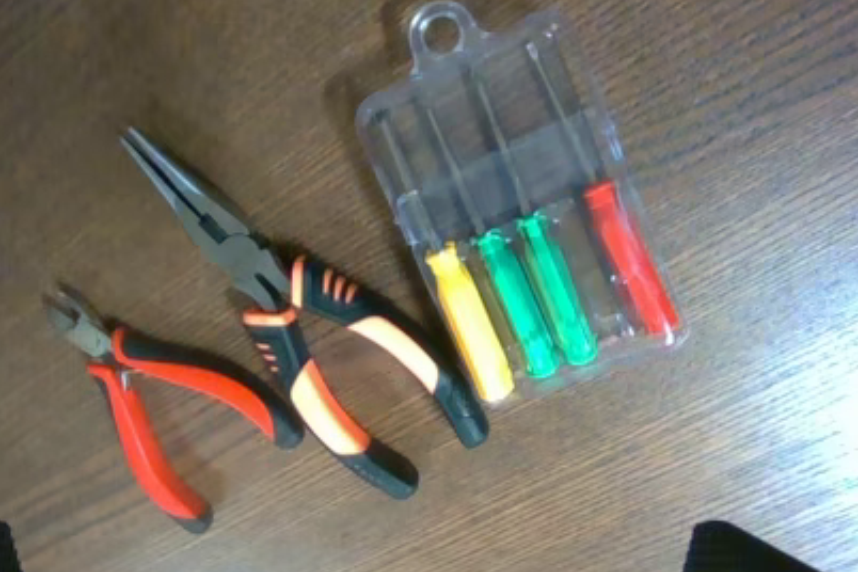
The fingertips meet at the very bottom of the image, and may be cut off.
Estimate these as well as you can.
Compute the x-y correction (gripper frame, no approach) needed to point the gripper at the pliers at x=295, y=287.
Left by 1.9 cm, down by 2.5 cm.
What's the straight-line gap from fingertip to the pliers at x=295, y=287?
15.5 cm.
